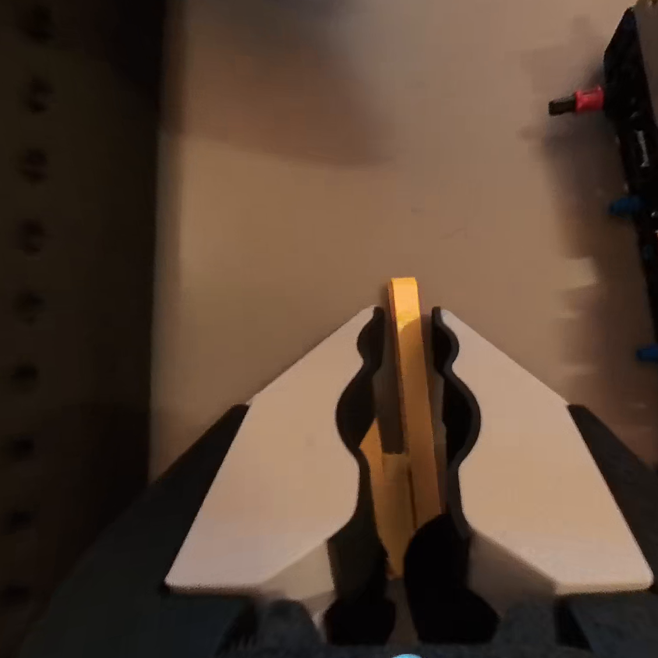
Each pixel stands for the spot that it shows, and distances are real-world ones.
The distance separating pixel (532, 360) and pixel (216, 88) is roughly 142 mm.
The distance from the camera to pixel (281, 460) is 84 mm.
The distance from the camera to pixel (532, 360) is 145 mm.
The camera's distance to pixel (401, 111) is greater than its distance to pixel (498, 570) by 102 mm.
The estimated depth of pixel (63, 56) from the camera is 167 mm.
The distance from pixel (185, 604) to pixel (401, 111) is 155 mm.
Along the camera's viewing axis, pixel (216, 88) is 178 mm out.
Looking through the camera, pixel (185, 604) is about 63 mm away.
